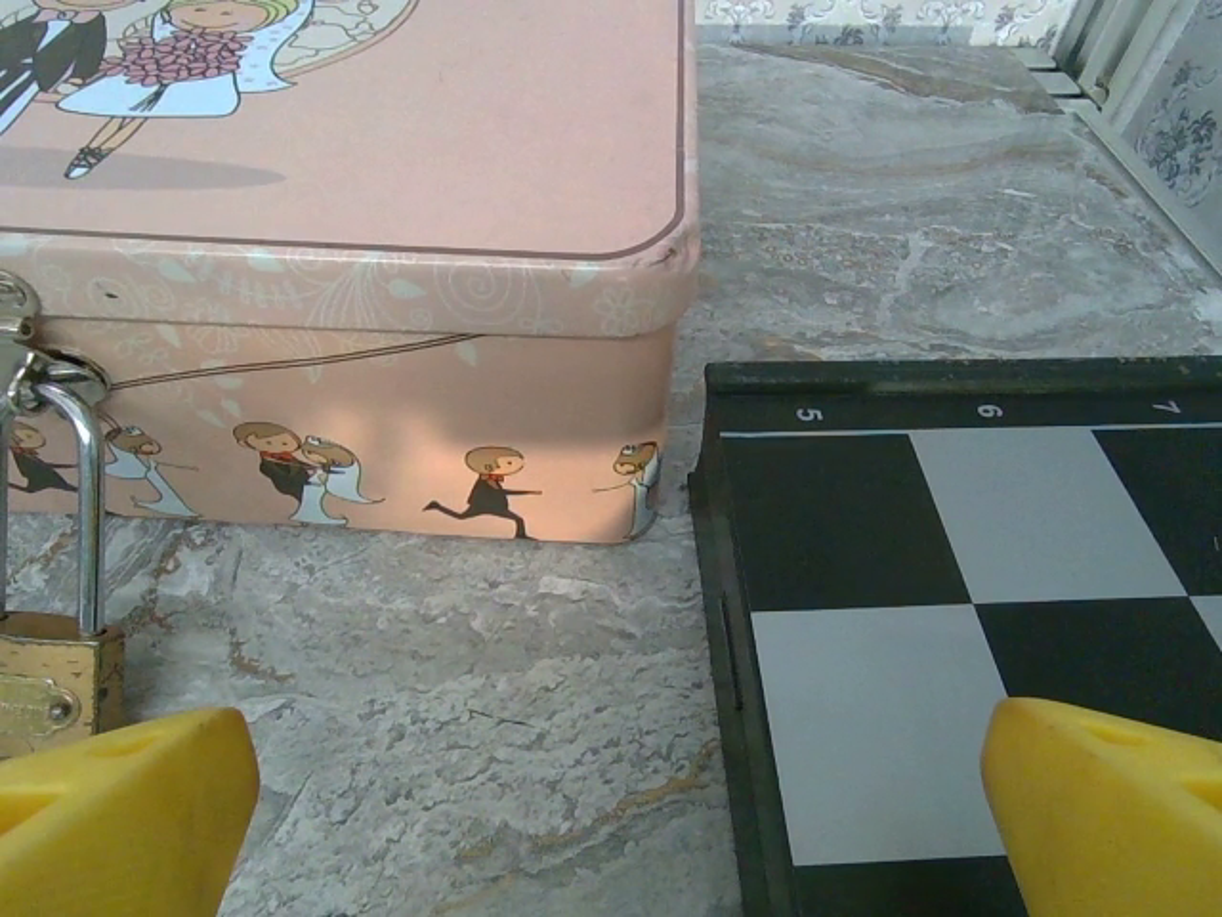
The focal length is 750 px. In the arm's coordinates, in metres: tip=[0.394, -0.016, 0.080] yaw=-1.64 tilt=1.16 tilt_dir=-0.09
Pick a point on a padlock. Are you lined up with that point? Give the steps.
Padlock: pixel (46, 671)
Where the gripper would land, going straight down: (616, 864)
Offset right in the image: about -0.108 m
Offset up in the image: about 0.030 m
Image right, in the arm's axes = (cos(yaw), sin(yaw)) = (cos(-1.64), sin(-1.64)) = (-0.069, -0.998)
Image up, in the arm's axes = (-sin(yaw), cos(yaw)) = (0.998, -0.069)
Move = offset right * image right + offset up * image up = -0.108 * (-0.069, -0.998) + 0.030 * (0.998, -0.069) = (0.037, 0.106) m
Goal = tip + move = (0.394, -0.016) + (0.037, 0.106) = (0.431, 0.090) m
Length of the move = sqrt(0.037^2 + 0.106^2) = 0.112 m
Lined up (within 0.02 m)? 0.112 >= 0.02, so no
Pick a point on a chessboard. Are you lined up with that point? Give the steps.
Chessboard: pixel (953, 633)
Where the gripper would land, going straight down: (616, 864)
Offset right in the image: about 0.057 m
Offset up in the image: about 0.025 m
Image right, in the arm's axes = (cos(yaw), sin(yaw)) = (cos(-1.64), sin(-1.64)) = (-0.069, -0.998)
Image up, in the arm's axes = (-sin(yaw), cos(yaw)) = (0.998, -0.069)
Move = offset right * image right + offset up * image up = 0.057 * (-0.069, -0.998) + 0.025 * (0.998, -0.069) = (0.021, -0.059) m
Goal = tip + move = (0.394, -0.016) + (0.021, -0.059) = (0.415, -0.075) m
Length of the move = sqrt(0.021^2 + (-0.059)^2) = 0.063 m
Lined up (within 0.02 m)? 0.063 >= 0.02, so no
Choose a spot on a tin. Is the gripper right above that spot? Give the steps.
Tin: pixel (382, 211)
Where the gripper would land, going straight down: (616, 864)
Offset right in the image: about -0.039 m
Offset up in the image: about 0.079 m
Image right, in the arm's axes = (cos(yaw), sin(yaw)) = (cos(-1.64), sin(-1.64)) = (-0.069, -0.998)
Image up, in the arm's axes = (-sin(yaw), cos(yaw)) = (0.998, -0.069)
Move = offset right * image right + offset up * image up = -0.039 * (-0.069, -0.998) + 0.079 * (0.998, -0.069) = (0.082, 0.033) m
Goal = tip + move = (0.394, -0.016) + (0.082, 0.033) = (0.476, 0.017) m
Length of the move = sqrt(0.082^2 + 0.033^2) = 0.088 m
Lined up (within 0.02 m)? 0.088 >= 0.02, so no
